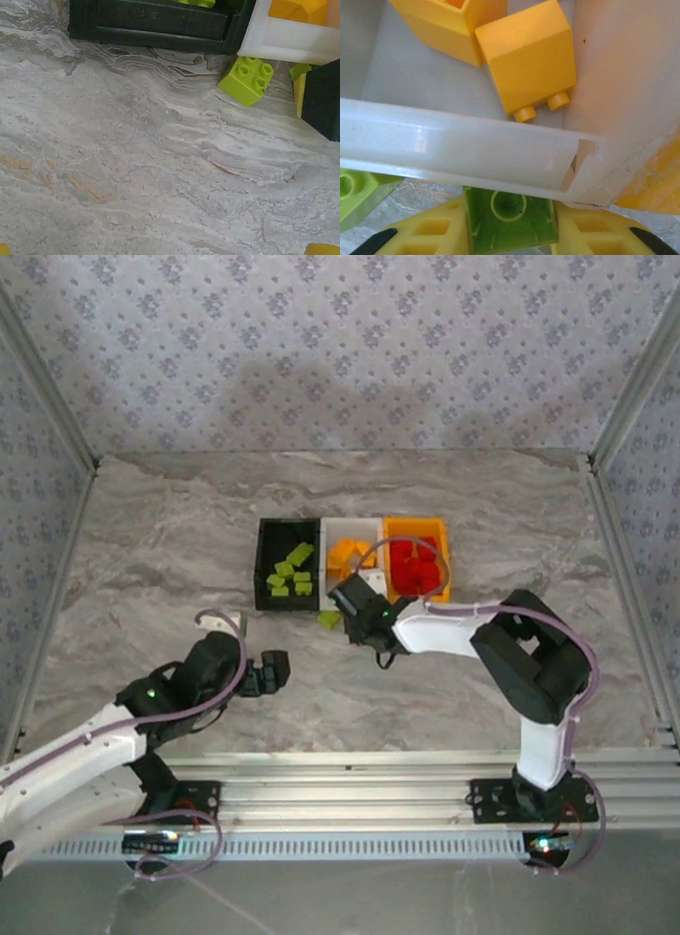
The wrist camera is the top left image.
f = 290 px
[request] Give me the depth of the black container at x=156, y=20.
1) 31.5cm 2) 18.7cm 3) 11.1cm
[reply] 2
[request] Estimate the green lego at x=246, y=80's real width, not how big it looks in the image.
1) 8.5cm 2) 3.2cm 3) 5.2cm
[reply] 2
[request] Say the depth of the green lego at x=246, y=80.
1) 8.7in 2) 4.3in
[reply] 1
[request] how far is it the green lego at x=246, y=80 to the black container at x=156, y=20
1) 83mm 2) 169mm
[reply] 1
